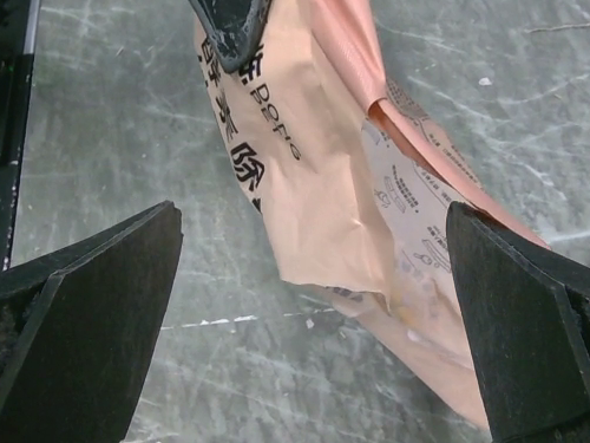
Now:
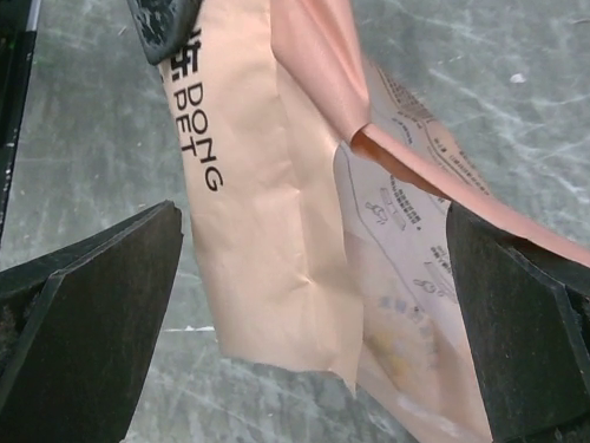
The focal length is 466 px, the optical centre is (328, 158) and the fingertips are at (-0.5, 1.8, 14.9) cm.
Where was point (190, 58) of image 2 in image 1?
[255, 66]
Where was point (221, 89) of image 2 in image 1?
[281, 86]
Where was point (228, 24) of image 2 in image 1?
[283, 34]
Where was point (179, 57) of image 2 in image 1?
[247, 66]
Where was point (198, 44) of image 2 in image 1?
[261, 55]
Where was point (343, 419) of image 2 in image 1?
[354, 392]
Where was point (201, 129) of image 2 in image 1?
[275, 117]
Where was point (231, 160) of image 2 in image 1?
[301, 137]
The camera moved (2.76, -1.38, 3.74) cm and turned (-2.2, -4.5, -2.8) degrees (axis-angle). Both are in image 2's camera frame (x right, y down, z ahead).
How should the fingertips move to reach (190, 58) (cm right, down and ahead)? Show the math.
Same point in image 1: (255, 66)
Lens distortion: small
Corrected for the turn = (255, 66) rotated by (2.2, 4.5, 2.8) degrees = (297, 46)
Shift in x = 297 - 190 = 107 px
Pixels from centre = 297 - 328 = -31 px
Depth = (focal length * move right - pixels from centre * move ahead) / shift = (466 * 2.76 - (-31) * 3.74) / 107 = (1286.16 - (-115.94)) / 107 = 1402.1 / 107 = 13.1 cm
Right of the camera = (x - centre x) * depth / focal length = (190 - 328) * 13.1 / 466 = -3.9 cm
Down from the camera = (y - centre y) * depth / focal length = (58 - 158) * 13.1 / 466 = -2.8 cm
From the fingertips = (right, down, depth) - fingertips = (-3.9, -2.8, 13.1) - (-0.5, 1.8, 14.9) = (-3.4, -4.6, -1.8) cm
Between the fingers? no
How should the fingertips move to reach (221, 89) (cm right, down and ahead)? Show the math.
Same point in image 1: (281, 86)
Lens distortion: small
Corrected for the turn = (281, 86) rotated by (2.2, 4.5, 2.8) degrees = (322, 67)
Shift in x = 322 - 221 = 101 px
Pixels from centre = 322 - 328 = -6 px
Depth = (focal length * move right - pixels from centre * move ahead) / shift = (466 * 2.76 - (-6) * 3.74) / 101 = (1286.16 - (-22.44)) / 101 = 1308.6 / 101 = 13.0 cm
Right of the camera = (x - centre x) * depth / focal length = (221 - 328) * 13.0 / 466 = -3.0 cm
Down from the camera = (y - centre y) * depth / focal length = (89 - 158) * 13.0 / 466 = -1.9 cm
From the fingertips = (right, down, depth) - fingertips = (-3.0, -1.9, 13.0) - (-0.5, 1.8, 14.9) = (-2.5, -3.7, -1.9) cm
Between the fingers? no
